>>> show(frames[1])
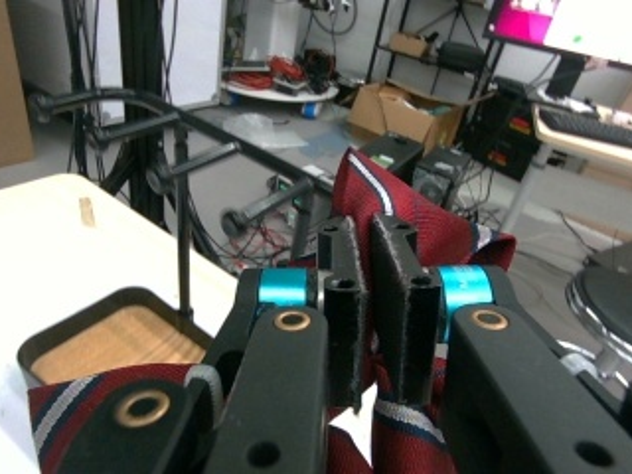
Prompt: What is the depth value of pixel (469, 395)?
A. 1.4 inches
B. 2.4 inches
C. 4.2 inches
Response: B

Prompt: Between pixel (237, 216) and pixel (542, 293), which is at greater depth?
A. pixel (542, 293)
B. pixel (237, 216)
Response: A

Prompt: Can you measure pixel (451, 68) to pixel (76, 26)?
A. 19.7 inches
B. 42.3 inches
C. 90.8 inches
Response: C

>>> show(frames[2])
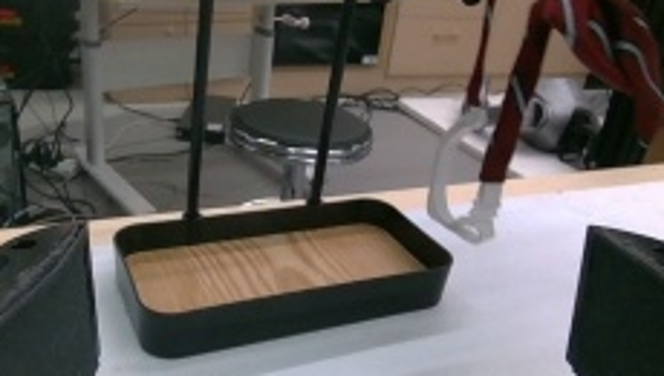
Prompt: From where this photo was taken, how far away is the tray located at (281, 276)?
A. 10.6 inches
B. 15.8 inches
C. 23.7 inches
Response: B

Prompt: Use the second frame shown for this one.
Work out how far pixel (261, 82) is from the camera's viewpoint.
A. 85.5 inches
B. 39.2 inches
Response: A

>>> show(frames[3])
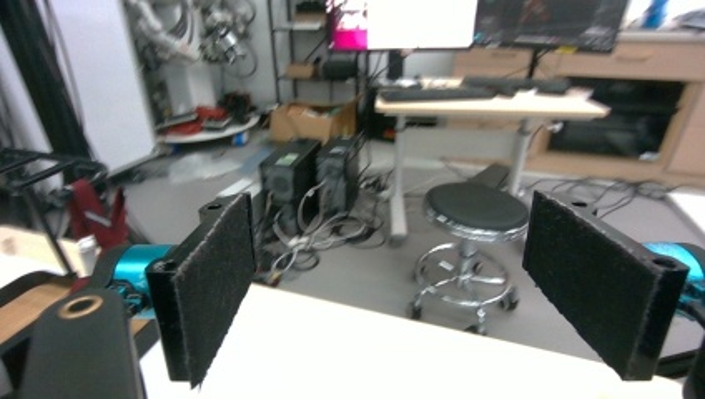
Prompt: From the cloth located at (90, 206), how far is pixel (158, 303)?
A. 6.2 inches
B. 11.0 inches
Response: B

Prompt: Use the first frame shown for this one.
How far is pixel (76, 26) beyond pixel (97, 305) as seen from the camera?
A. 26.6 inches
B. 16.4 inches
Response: A

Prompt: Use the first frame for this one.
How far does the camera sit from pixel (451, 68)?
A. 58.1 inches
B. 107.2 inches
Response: B

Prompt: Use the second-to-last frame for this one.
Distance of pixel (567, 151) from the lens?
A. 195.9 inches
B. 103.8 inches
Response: B

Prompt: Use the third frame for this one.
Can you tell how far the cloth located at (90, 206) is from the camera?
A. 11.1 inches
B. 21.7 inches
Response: A

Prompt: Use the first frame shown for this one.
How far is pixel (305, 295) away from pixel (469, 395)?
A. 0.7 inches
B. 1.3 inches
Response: B

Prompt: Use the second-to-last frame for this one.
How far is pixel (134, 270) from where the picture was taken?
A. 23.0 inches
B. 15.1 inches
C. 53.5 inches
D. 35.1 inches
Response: B

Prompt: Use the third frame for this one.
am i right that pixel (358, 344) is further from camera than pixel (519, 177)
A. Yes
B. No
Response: B

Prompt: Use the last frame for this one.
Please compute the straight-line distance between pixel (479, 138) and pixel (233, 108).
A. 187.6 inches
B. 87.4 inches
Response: B

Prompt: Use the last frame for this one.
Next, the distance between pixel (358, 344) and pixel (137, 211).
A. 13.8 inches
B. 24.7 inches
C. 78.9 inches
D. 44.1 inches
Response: C

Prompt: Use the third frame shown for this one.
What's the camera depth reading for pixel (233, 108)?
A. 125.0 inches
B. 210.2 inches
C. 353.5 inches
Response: A

